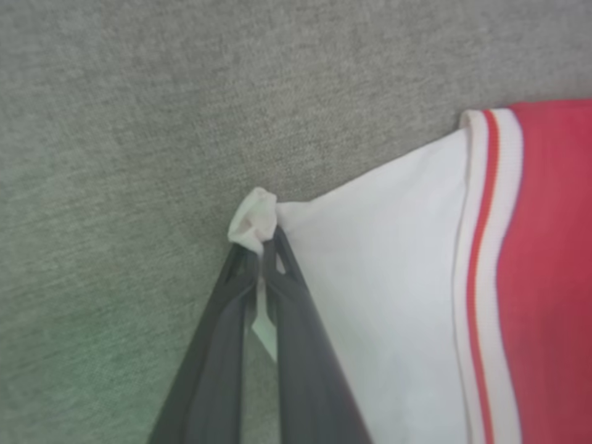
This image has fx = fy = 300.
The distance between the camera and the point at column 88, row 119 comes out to 0.074 meters.
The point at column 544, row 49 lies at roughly 0.107 meters from the camera.
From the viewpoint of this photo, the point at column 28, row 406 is 0.084 meters away.
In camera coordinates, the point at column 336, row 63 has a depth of 0.088 meters.
